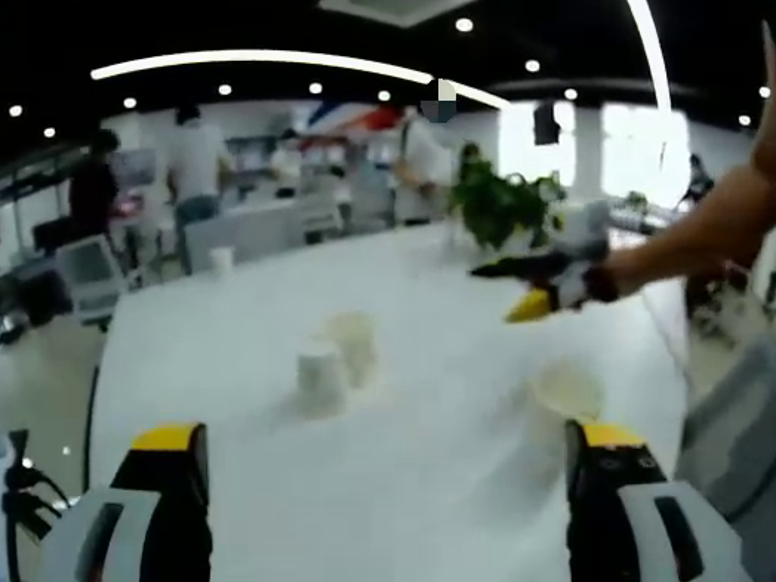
Horizontal move in the image needed to bring the cup to the plant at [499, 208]: right.
toward the plant, the camera-relative depth direction for the cup: farther
The plant is the target; the vertical direction the cup needs to travel in the image is up.
